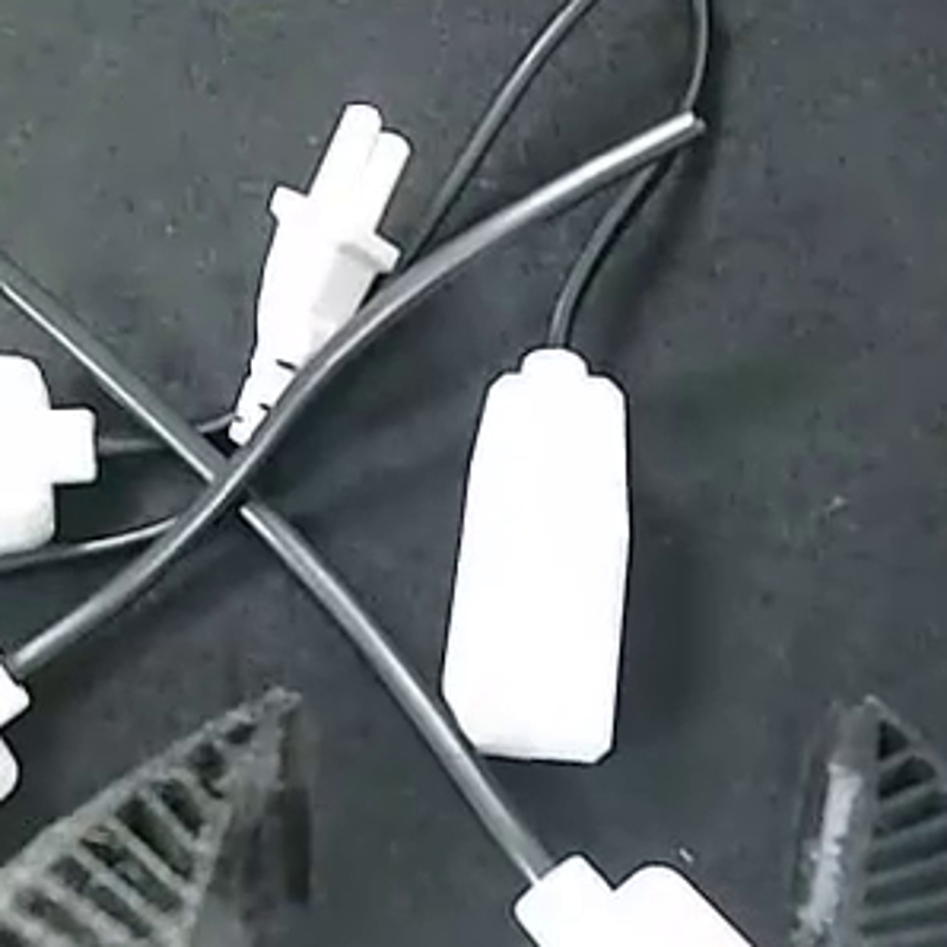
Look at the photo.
Q1. Set the gripper width for the long socket: how wide is it (meters)? Reply in plain English.
A1. For the long socket, the width is 0.023 meters.

Q2. In the real world, how long is the long socket (meters)? Reply in plain English.
A2. The span of the long socket along its longest direction is 0.057 meters.

Q3. In this picture, how far from the camera is the long socket (meters)? Reply in plain English.
A3. The distance between the lens and the long socket is 0.187 meters.

